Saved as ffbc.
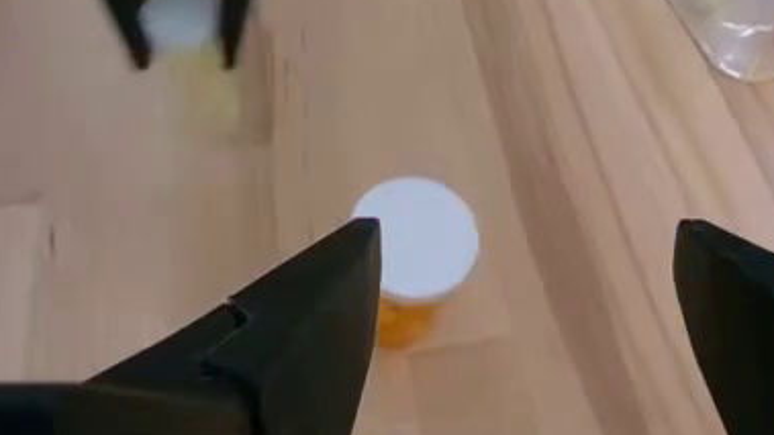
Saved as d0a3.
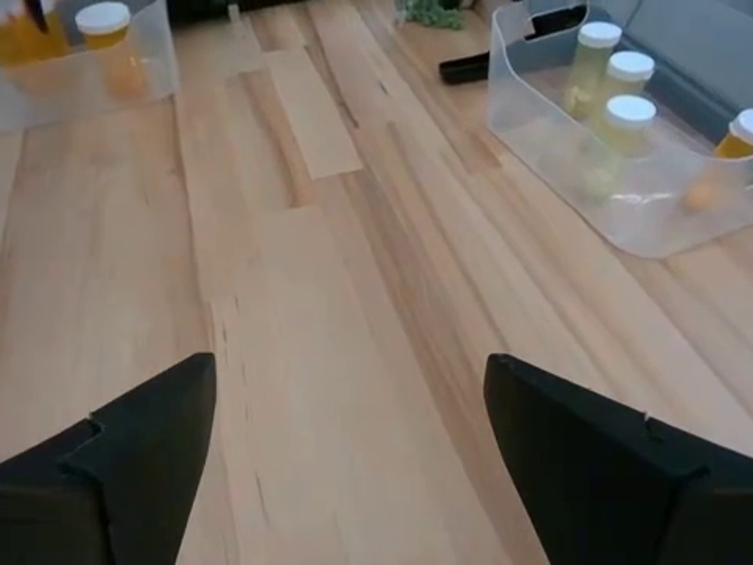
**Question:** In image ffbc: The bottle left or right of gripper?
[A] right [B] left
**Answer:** B

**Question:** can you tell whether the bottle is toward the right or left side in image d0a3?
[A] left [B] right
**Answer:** B

